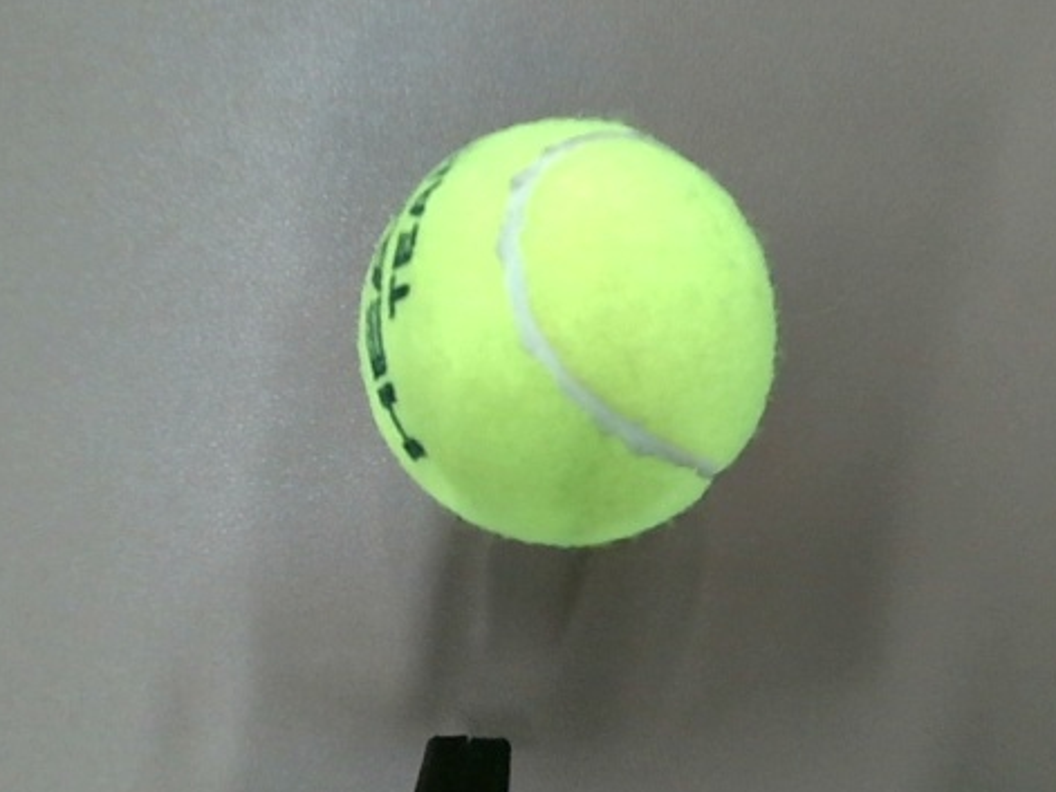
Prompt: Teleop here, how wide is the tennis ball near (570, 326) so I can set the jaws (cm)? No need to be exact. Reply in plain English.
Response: To fit around the tennis ball near (570, 326), the fingers should spread 6 centimeters.

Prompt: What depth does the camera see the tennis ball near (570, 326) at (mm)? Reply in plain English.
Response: In this image, the depth of the tennis ball near (570, 326) is roughly 115 millimeters.

